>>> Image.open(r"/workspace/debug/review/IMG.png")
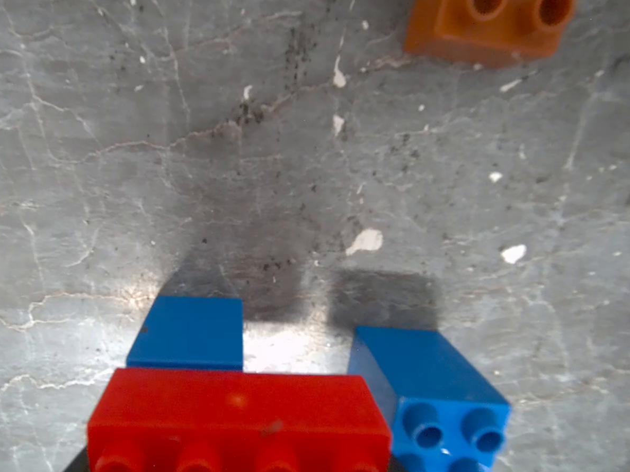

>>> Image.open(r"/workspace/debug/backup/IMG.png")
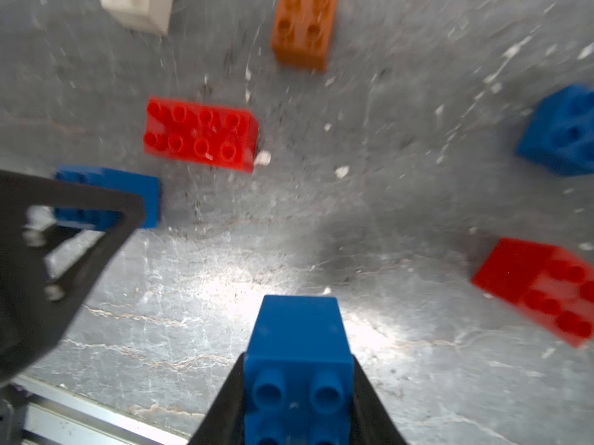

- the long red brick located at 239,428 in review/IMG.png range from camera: 72 millimetres
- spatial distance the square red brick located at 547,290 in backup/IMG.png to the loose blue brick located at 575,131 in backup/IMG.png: 74 millimetres
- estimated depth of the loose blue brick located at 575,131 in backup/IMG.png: 120 millimetres
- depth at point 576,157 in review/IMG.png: 137 millimetres
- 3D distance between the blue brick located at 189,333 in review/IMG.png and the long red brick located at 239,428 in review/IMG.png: 39 millimetres
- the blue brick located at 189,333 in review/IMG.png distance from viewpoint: 102 millimetres
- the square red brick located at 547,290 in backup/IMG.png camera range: 111 millimetres
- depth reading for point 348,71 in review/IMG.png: 115 millimetres
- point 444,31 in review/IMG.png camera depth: 100 millimetres
